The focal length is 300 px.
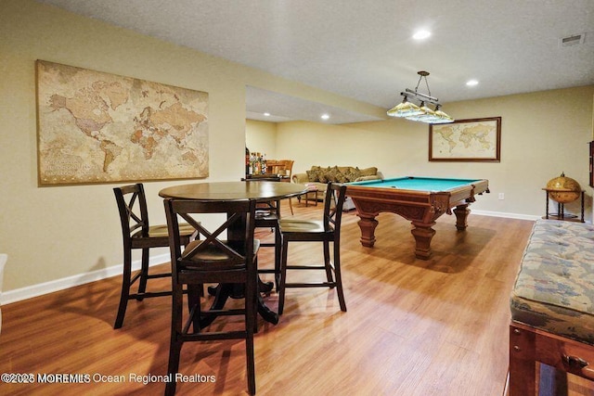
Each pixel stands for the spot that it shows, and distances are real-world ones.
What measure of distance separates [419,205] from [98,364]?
287 cm

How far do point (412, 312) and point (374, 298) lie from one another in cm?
31

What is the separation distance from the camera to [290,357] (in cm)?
164

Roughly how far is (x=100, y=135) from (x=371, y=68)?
10.8 feet

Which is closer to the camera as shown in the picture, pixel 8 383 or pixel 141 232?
pixel 8 383

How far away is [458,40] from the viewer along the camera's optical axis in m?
3.08

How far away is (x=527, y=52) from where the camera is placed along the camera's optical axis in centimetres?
341

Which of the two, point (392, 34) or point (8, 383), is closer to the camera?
point (8, 383)

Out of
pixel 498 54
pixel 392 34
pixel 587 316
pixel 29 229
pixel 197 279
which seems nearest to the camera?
pixel 587 316

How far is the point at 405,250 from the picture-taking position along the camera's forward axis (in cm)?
363

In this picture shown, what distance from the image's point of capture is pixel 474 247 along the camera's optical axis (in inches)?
149

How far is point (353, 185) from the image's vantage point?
12.0 ft

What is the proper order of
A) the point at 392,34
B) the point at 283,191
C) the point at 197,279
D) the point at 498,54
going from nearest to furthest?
the point at 197,279 < the point at 283,191 < the point at 392,34 < the point at 498,54

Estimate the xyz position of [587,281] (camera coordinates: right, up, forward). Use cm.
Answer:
(127, -37, 130)

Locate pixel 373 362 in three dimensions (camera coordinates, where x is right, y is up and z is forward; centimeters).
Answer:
(41, -89, 161)

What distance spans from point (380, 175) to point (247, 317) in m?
6.26

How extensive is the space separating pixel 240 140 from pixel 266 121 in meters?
6.07

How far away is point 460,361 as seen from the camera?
5.32 feet

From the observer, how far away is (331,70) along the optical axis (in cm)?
409

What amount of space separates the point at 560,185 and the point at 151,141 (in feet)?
19.8

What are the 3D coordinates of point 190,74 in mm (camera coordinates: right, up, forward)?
(-1179, 1369, 3309)

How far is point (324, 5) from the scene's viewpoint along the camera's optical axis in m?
2.39

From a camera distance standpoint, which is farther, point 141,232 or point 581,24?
point 581,24
